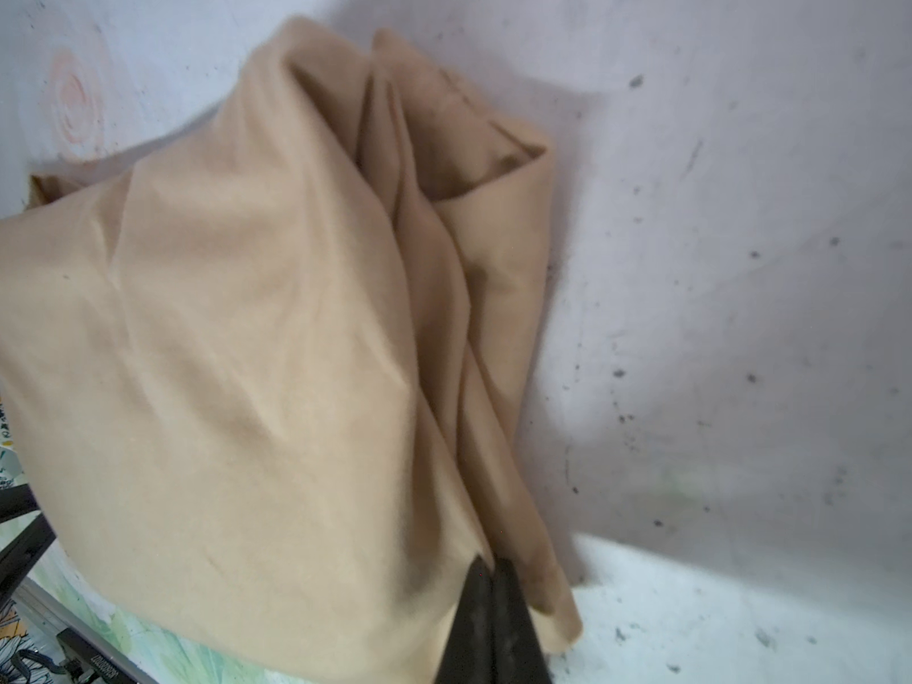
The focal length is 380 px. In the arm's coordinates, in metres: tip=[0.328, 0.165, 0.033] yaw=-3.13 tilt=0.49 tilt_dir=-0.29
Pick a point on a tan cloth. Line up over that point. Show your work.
Tan cloth: at (256, 324)
Where the gripper would land: (517, 527)
Offset right in the image ≈ -0.049 m
Offset up in the image ≈ 0.059 m
Image right, in the arm's axes = (cos(yaw), sin(yaw)) = (cos(-3.13), sin(-3.13)) = (-1.000, -0.012)
Image up, in the arm's axes = (-sin(yaw), cos(yaw)) = (0.012, -1.000)
Move = offset right · image right + offset up · image up = -0.049 · (-1.000, -0.012) + 0.059 · (0.012, -1.000) = (0.050, -0.058) m
Target = tip + move = (0.328, 0.165) + (0.050, -0.058) = (0.378, 0.107) m
Distance to move = √(0.050² + (-0.058)²) = 0.077 m
Lined up before moving (within 0.02 m)? 0.077 ≥ 0.02, so no
